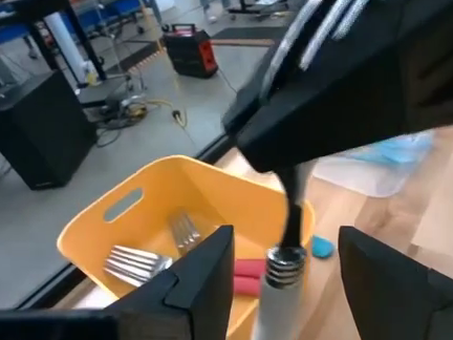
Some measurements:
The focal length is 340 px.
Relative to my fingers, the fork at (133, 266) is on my left.
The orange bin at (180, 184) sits 27.2 centimetres from the gripper's fingertips.
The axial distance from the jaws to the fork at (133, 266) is 18.2 centimetres.
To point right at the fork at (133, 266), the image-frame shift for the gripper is down.
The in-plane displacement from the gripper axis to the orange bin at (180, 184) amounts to 9.3 centimetres left and 7.3 centimetres down.
